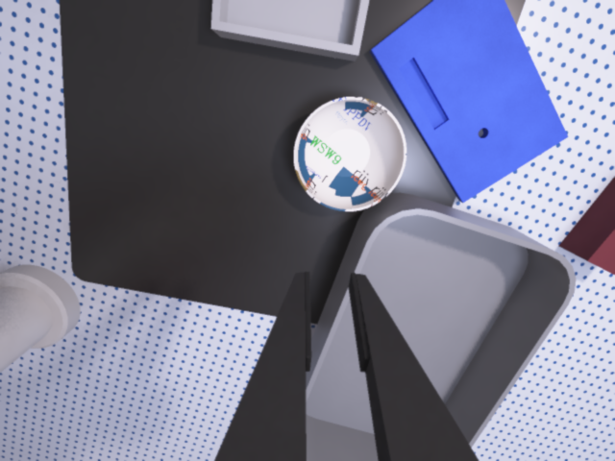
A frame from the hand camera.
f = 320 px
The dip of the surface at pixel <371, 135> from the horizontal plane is 36 degrees.
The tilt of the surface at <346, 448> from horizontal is 90 degrees.
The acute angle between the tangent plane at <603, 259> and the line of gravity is 90 degrees.
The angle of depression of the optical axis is 71 degrees.
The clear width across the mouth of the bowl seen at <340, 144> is 8.6 cm.
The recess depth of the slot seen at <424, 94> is 0.5 cm.
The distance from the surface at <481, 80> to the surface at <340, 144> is 12.2 cm.
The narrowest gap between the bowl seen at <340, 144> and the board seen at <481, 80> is 2.2 cm.
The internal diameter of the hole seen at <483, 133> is 0.9 cm.
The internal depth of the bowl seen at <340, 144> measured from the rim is 3.1 cm.
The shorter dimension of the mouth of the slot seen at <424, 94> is 1.4 cm.
